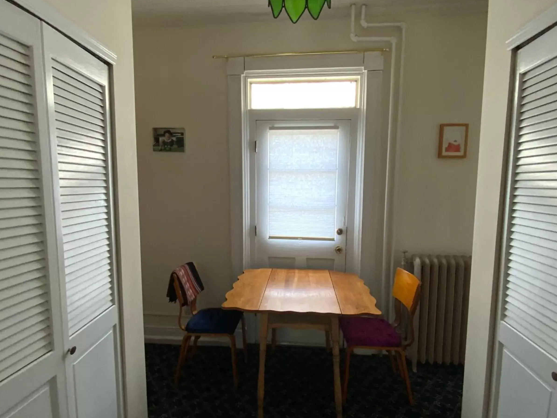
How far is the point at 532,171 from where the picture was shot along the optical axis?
3.66ft

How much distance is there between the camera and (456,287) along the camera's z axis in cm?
236

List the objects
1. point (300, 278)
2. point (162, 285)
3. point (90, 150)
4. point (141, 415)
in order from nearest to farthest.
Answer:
point (90, 150)
point (141, 415)
point (300, 278)
point (162, 285)

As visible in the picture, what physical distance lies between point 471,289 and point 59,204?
1.75 m

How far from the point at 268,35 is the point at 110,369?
247 centimetres

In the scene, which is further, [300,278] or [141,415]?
[300,278]

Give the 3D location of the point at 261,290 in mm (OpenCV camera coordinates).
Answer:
(-113, 564, 2148)

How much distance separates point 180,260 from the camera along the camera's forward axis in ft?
9.12

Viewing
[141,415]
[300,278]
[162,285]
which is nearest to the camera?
[141,415]

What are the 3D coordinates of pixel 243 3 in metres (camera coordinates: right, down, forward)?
(-0.26, -1.52, 2.34)

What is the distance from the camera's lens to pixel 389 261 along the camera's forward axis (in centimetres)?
256

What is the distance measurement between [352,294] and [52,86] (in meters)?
1.90

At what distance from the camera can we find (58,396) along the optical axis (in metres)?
1.07

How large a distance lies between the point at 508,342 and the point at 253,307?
1.24 m

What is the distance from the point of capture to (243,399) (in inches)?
82.7

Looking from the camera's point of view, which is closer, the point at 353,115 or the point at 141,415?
the point at 141,415

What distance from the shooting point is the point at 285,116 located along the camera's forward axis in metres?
2.57

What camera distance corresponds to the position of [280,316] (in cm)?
192

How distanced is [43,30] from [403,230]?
2.45 metres

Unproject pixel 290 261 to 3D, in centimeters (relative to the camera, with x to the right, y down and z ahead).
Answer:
(10, 46, 271)

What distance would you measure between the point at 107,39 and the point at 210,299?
2.11 meters

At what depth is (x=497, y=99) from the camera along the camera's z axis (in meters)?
1.30
